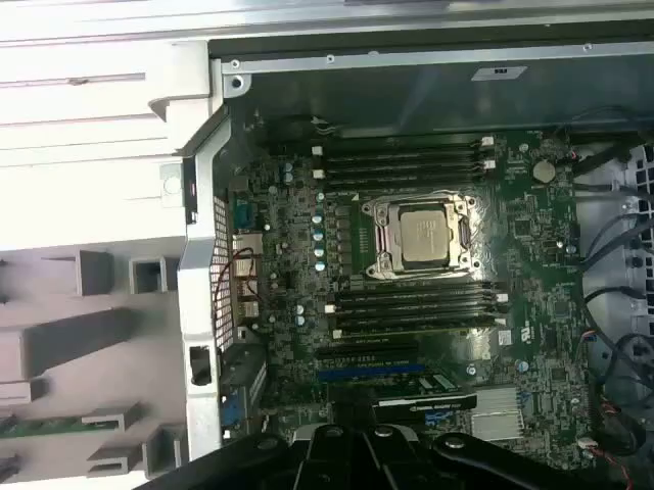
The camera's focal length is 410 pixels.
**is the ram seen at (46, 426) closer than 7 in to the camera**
no

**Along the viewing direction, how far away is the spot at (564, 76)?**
10.1 in or so.

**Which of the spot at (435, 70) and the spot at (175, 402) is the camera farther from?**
Probably the spot at (175, 402).

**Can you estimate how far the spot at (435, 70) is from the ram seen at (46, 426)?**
Approximately 16.7 in.

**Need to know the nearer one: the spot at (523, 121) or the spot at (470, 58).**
It's the spot at (470, 58).

